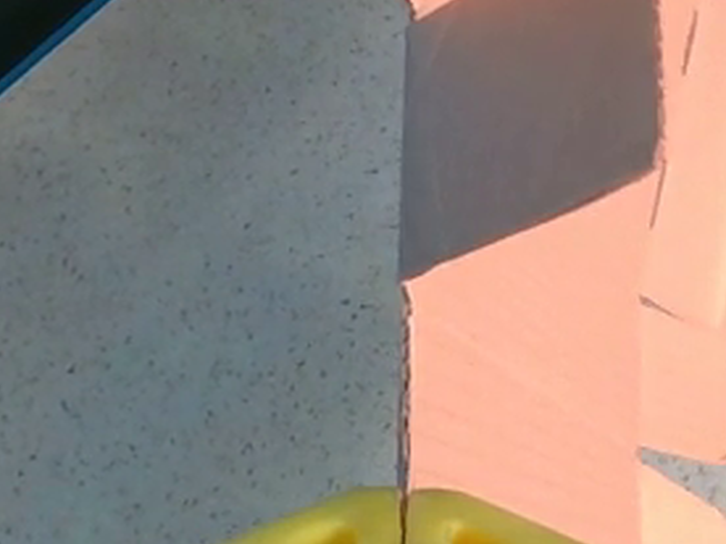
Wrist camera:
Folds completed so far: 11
Prompt: What's the distance from my viewpoint to point (519,487), in inches? Digits only.
Response: 6.3

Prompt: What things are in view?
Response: Speckled grey surface, pinkish flat pieces, dark grey patch, yellow gripper tips, dark corner with blue edge

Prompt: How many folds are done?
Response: 11 folds have been completed so far.

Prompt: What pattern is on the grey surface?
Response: Small dark speckles

Prompt: Between point (272,158) and the point seen at (527,382), how far is it, in inches? Digits only.
Response: 15.7

Prompt: Point (361,290) vs the point seen at (527,382), which is nearer the lens?
Response: point seen at (527,382)

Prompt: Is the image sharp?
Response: No, it looks rather soft and slightly blurry.

